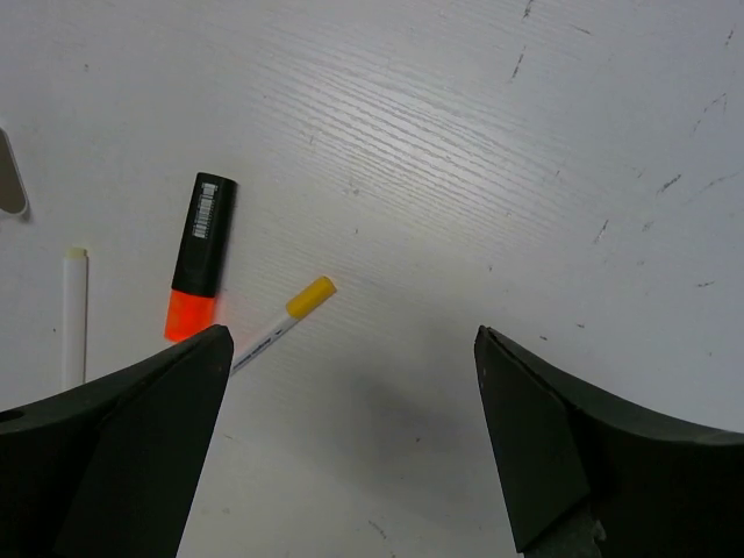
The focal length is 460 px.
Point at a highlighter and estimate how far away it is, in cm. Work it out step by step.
Position in the image: (194, 285)
Edges: (178, 255), (222, 263)
Size in pixels = sqrt((222 - 178)^2 + (263 - 255)^2) = 45 px
Real size: about 2.7 cm
Distance from the camera = focal length * real size / size in pixels = 460 * 2.7 / 45 = 27.6 cm
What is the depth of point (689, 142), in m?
0.248
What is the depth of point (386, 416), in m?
0.286
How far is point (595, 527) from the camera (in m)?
0.073
